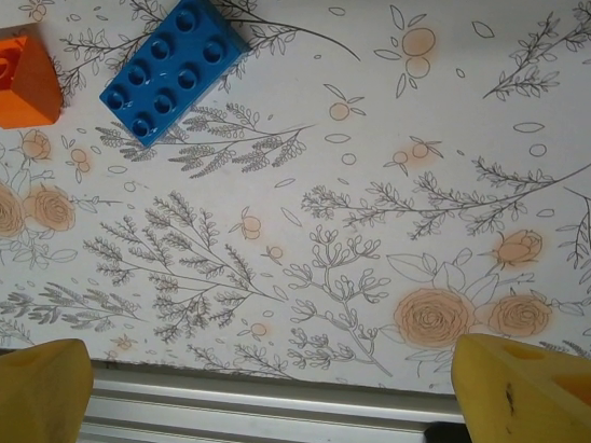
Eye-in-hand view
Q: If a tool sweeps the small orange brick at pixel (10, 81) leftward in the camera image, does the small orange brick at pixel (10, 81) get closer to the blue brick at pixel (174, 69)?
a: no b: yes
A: a
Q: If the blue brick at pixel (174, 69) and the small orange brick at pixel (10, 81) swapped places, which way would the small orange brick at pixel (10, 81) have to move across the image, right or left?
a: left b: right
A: b
